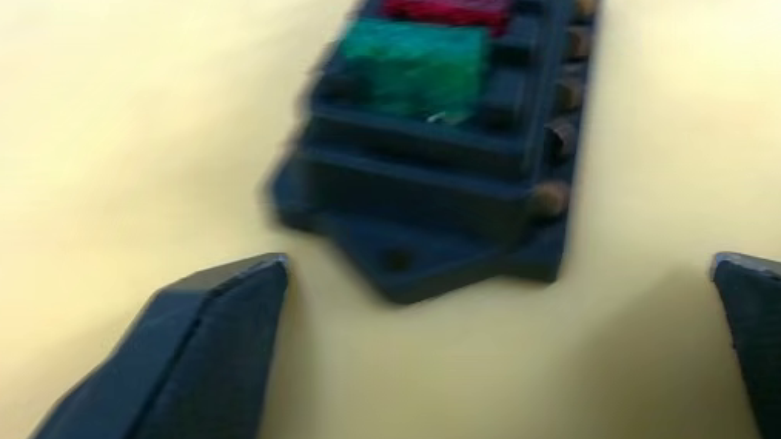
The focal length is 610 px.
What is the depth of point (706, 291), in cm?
10.7
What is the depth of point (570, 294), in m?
0.107
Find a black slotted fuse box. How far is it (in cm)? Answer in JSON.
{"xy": [415, 194], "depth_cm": 10.1}
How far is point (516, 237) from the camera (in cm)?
10.1
